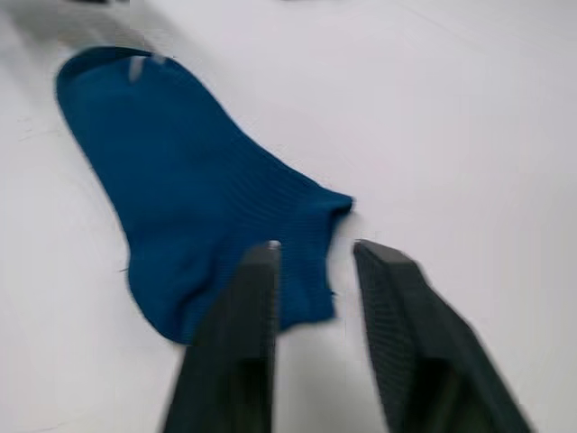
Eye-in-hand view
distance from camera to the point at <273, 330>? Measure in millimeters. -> 71 mm.
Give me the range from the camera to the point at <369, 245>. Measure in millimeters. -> 92 mm.
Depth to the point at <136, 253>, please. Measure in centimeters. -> 14.0 cm.
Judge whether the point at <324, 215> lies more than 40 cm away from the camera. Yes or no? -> No.
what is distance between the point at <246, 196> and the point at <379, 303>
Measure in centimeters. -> 9.4 cm.
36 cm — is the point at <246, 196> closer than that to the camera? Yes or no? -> Yes.
